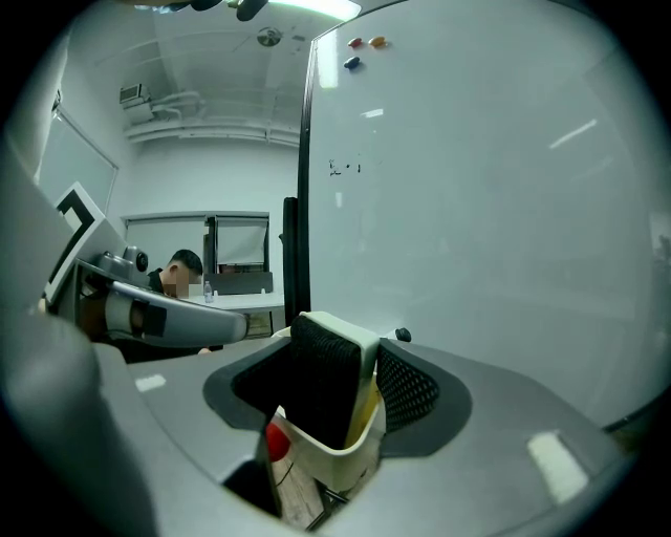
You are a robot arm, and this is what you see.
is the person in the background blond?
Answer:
no, their hair is dark
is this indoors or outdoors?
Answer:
indoors
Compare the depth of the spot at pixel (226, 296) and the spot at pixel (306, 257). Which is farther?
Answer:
The spot at pixel (226, 296) sits farther back.
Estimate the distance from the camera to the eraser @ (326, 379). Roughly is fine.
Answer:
Its depth is about 8 cm.
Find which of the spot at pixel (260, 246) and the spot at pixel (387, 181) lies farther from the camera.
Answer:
The spot at pixel (260, 246) sits farther back.
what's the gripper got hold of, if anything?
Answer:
it's holding a whiteboard eraser with a dark felt pad and a pale back.
